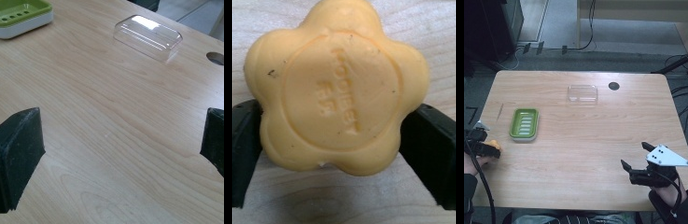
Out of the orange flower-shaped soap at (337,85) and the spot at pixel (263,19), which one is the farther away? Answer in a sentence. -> The spot at pixel (263,19), it's more distant.
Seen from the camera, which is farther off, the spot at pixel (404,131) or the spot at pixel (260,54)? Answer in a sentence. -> That's the spot at pixel (404,131).
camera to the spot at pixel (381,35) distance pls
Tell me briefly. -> Close to 6.9 centimeters.
